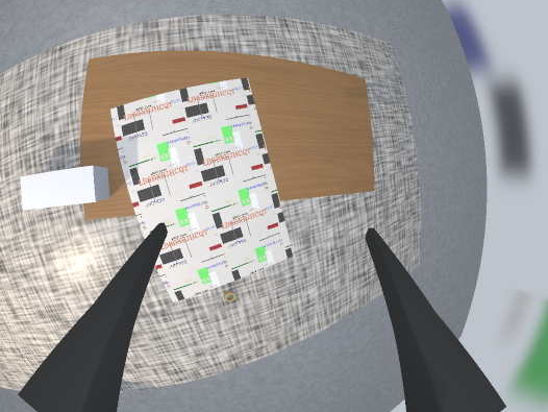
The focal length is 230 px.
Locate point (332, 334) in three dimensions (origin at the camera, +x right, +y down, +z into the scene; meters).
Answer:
(0.443, 0.956, 1.481)

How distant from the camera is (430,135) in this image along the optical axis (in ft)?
5.75

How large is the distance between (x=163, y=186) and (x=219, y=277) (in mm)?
159

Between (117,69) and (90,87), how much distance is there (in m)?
0.05

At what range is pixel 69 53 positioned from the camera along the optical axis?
188 mm

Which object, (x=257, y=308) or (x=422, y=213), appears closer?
(x=257, y=308)

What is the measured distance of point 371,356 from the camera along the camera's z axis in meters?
1.78

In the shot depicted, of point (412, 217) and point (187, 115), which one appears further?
point (412, 217)

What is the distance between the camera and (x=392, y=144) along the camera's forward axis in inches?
17.83

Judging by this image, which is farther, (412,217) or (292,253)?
(412,217)

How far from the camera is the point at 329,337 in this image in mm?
1474

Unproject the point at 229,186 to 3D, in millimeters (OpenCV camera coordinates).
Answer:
(-63, -28, 320)

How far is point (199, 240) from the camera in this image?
0.31 m

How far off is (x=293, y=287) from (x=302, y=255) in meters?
0.06

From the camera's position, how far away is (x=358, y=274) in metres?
0.45

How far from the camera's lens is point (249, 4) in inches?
38.11

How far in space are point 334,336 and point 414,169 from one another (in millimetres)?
1471

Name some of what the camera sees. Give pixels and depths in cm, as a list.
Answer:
- nut [230,298]: 33.5 cm
- block [65,187]: 18.1 cm
